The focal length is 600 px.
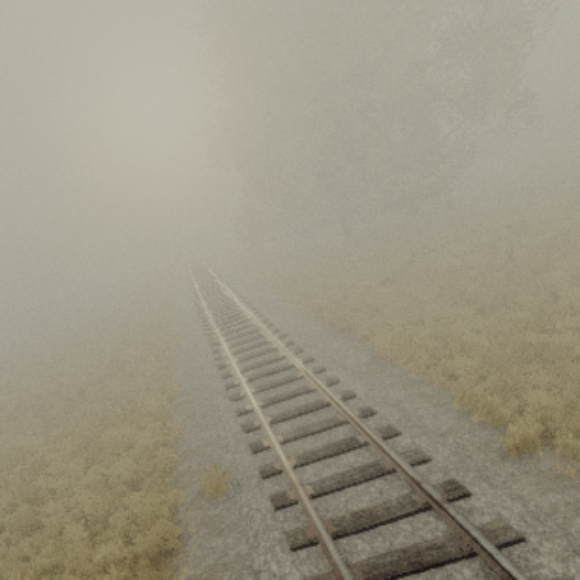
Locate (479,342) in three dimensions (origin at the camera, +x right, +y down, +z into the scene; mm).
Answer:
(4278, 1384, 15226)

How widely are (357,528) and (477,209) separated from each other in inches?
1209

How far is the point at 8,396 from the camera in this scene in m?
25.0

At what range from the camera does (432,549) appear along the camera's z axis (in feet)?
23.5

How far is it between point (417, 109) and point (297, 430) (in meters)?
31.4

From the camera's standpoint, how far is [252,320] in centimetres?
2441

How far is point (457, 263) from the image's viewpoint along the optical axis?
24906mm

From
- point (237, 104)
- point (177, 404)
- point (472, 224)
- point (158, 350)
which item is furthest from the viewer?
point (237, 104)

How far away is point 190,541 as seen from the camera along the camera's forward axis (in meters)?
9.12

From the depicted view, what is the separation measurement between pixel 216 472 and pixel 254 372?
686 centimetres

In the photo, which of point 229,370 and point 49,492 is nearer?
point 49,492

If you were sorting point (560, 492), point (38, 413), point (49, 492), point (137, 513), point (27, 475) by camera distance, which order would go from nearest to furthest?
1. point (560, 492)
2. point (137, 513)
3. point (49, 492)
4. point (27, 475)
5. point (38, 413)

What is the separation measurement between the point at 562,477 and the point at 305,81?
33.7 m

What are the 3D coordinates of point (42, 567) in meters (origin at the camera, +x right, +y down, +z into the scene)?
(-4.52, 5.09, 9.76)

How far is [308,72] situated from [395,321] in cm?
2602

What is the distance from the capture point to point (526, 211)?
30.8 meters

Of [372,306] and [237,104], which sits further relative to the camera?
[237,104]

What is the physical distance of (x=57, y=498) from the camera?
42.7 ft

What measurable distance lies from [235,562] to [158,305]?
3430 cm

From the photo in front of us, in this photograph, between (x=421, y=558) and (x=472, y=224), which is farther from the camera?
(x=472, y=224)
